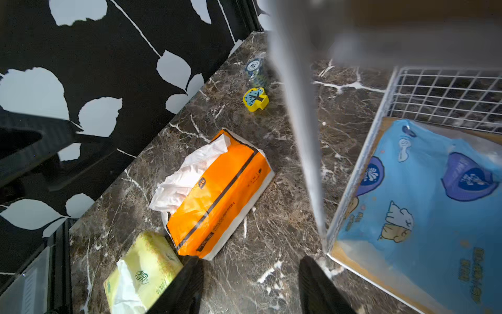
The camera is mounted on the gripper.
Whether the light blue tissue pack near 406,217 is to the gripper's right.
Yes

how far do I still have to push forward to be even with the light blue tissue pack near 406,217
7.3 cm

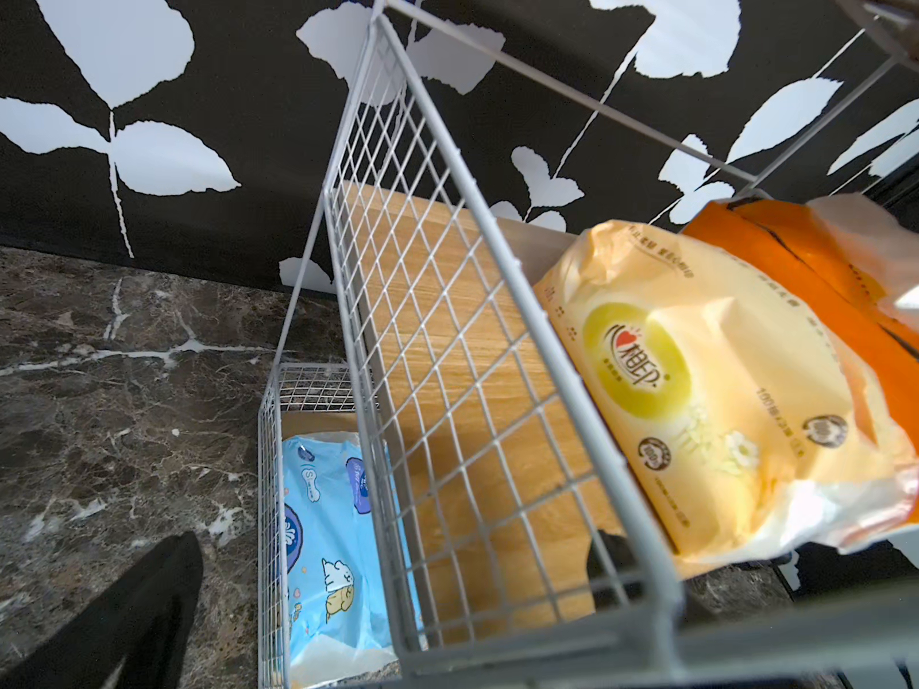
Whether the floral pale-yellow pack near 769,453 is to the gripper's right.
Yes

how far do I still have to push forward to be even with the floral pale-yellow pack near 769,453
3.2 cm

